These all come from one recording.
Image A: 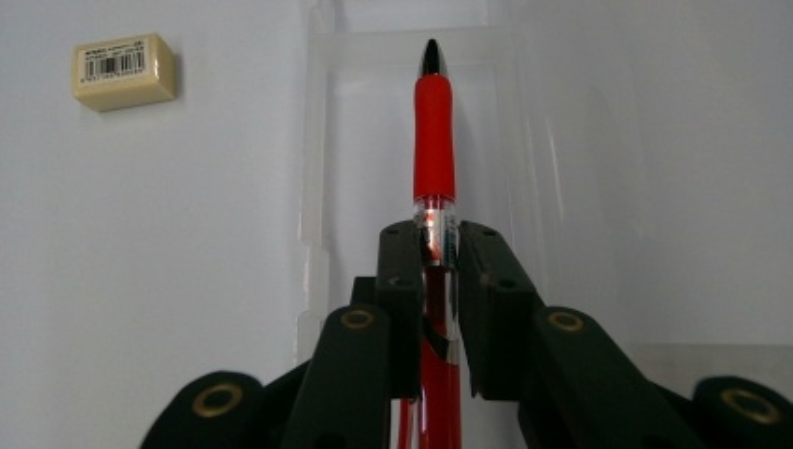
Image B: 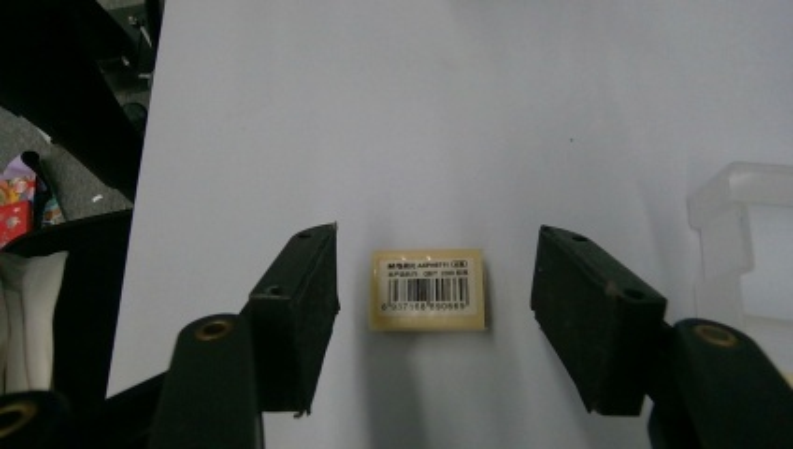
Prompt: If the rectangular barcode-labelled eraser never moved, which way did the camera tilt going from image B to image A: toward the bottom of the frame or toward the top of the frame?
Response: toward the bottom of the frame

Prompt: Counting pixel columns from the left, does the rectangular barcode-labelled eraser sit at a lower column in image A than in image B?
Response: yes

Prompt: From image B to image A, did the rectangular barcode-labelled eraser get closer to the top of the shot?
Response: yes

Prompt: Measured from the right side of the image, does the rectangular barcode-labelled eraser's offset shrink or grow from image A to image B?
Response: shrink

